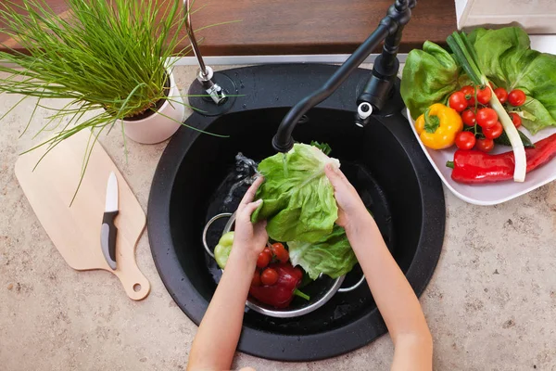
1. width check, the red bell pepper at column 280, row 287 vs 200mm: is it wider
no
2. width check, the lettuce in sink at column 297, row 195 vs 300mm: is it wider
no
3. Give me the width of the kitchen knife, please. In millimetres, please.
around 19mm
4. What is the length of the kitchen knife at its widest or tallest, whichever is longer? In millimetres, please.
around 162mm
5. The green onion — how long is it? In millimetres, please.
around 266mm
